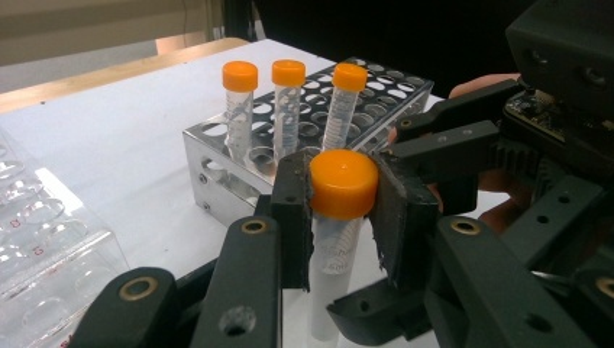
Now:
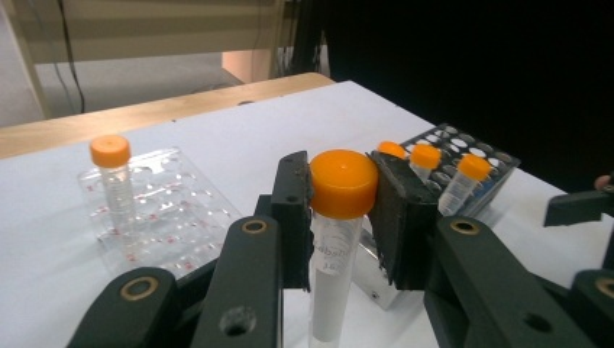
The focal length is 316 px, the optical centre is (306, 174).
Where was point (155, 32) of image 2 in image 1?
[65, 26]
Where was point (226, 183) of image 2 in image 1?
[101, 160]
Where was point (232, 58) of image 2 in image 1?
[166, 45]
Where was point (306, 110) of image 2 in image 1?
[212, 73]
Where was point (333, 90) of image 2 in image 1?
[247, 50]
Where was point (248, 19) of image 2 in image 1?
[171, 0]
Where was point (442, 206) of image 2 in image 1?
[328, 135]
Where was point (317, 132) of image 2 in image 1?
[223, 93]
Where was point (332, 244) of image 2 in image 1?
moved
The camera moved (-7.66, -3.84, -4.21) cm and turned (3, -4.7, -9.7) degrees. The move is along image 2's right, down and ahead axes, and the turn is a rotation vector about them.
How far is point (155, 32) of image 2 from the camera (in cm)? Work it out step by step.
Match in image 1: (65, 26)
Lens distortion: small
With the camera's turn undone = (65, 26) rotated by (-3, 4.7, 9.7) degrees = (133, 20)
Parallax in x = 133 − 155 = -22 px
Pixels from centre = 133 − 306 = -173 px
Depth = (focal length × move right − pixels from centre × move ahead) ÷ parallax = (316 × (-7.66) − (-173) × (-4.21)) ÷ (-22) = (-2420.56 − 728.33) ÷ (-22) = -3148.89 ÷ (-22) = 143.1 cm
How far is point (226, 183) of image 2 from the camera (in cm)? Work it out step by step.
Match in image 1: (101, 160)
Lens distortion: small
With the camera's turn undone = (101, 160) rotated by (-3, 4.7, 9.7) degrees = (140, 146)
Parallax in x = 140 − 226 = -86 px
Pixels from centre = 140 − 306 = -166 px
Depth = (focal length × move right − pixels from centre × move ahead) ÷ parallax = (316 × (-7.66) − (-166) × (-4.21)) ÷ (-86) = (-2420.56 − 698.86) ÷ (-86) = -3119.42 ÷ (-86) = 36.3 cm
